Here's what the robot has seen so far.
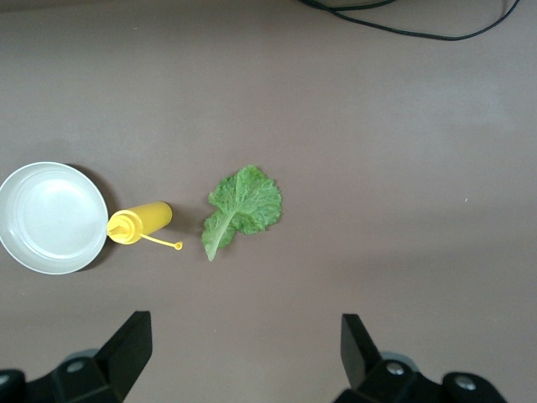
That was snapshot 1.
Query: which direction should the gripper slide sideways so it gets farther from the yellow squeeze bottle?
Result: right
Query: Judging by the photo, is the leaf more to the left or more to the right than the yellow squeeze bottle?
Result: right
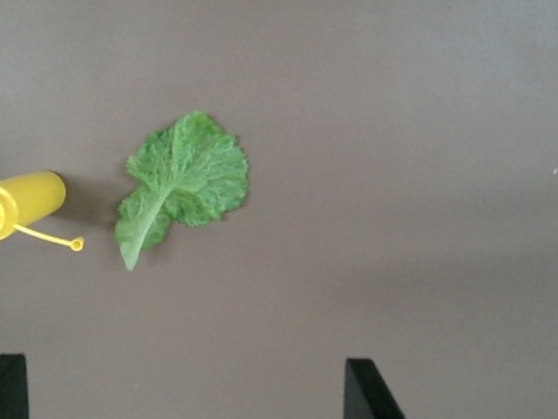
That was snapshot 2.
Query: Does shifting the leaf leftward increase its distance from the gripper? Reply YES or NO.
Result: YES
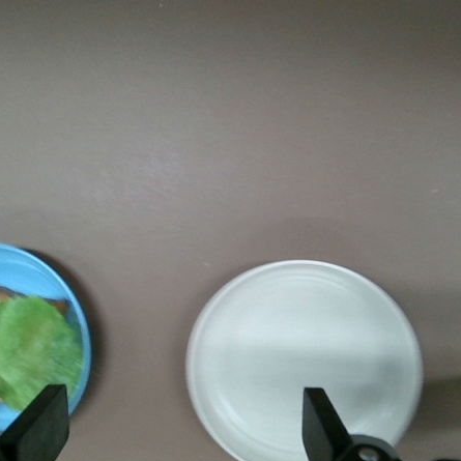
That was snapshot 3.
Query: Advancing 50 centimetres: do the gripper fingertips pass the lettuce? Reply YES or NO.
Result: YES
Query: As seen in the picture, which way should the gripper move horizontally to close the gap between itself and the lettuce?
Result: left
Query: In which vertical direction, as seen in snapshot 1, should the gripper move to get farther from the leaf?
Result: down
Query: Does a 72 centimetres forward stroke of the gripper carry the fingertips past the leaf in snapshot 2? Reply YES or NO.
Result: YES
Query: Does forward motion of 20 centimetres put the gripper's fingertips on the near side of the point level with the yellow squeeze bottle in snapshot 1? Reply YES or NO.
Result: YES
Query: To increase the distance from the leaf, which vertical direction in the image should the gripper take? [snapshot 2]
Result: down
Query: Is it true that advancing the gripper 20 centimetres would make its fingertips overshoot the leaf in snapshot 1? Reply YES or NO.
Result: NO
